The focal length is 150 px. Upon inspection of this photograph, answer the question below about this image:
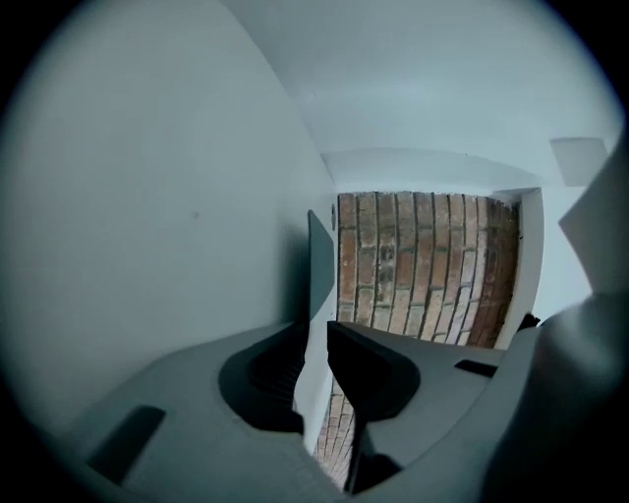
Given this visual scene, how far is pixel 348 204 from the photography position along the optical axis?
437mm

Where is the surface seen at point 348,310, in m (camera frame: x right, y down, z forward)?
(0.114, 0.206, 0.462)

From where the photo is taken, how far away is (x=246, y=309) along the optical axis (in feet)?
0.254

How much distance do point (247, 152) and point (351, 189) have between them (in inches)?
15.38

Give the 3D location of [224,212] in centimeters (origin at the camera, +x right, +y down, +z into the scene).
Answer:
(-4.5, -1.8, 6.6)

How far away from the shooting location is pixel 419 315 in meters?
0.404

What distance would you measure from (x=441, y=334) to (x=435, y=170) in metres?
0.530

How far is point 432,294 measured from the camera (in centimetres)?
38.9

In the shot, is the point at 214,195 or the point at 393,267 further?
the point at 393,267

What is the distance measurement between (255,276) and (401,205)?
1.487 feet

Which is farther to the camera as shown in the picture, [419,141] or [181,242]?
[419,141]

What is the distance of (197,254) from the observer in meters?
0.052

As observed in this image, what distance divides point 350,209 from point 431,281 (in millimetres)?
344

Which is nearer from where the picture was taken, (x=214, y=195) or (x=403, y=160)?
(x=214, y=195)

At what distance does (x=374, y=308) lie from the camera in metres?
0.440

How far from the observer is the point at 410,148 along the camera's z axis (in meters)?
0.213

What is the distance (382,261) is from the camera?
0.423 m
